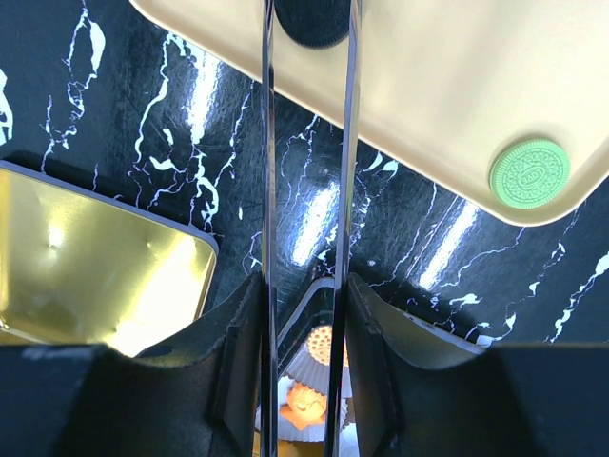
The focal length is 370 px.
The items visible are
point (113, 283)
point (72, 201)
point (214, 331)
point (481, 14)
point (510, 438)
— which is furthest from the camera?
point (113, 283)

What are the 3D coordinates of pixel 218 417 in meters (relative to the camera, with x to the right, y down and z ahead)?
(-0.017, 0.035, 0.071)

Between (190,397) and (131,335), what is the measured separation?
1.010ft

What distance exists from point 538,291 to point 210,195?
0.829 ft

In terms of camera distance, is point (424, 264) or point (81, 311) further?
point (81, 311)

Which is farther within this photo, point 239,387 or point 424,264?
point 424,264

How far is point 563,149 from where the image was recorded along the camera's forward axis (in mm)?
227

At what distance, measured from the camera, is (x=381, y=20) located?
0.203 meters

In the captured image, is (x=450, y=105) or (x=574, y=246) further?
(x=574, y=246)

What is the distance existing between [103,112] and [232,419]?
8.97 inches

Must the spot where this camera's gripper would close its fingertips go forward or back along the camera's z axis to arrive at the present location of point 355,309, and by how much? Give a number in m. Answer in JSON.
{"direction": "back", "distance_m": 0.038}

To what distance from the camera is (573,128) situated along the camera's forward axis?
22.2 centimetres

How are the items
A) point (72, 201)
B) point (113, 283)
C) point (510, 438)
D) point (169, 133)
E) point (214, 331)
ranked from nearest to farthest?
point (510, 438) → point (214, 331) → point (169, 133) → point (72, 201) → point (113, 283)

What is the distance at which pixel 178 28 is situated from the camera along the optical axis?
20.5 cm

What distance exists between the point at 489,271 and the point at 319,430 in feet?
0.678

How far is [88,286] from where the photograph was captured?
302mm

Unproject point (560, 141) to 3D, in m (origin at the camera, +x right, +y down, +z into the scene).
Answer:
(0.155, -0.056, 0.226)

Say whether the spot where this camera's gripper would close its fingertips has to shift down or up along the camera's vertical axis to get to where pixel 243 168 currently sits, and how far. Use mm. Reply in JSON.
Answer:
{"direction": "up", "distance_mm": 63}

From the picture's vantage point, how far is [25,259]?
29.3 cm

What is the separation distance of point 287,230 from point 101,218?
0.137m

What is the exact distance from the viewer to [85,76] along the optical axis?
0.752 feet

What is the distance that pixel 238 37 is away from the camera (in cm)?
21.1

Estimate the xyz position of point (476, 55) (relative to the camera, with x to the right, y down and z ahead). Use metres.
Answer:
(0.095, -0.100, 0.208)

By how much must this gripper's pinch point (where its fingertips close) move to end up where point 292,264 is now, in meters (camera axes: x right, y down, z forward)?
(-0.010, 0.004, 0.133)

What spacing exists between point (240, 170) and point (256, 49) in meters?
0.076

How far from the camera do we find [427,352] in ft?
0.233

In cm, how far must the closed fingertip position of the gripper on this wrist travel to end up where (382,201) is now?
12.4
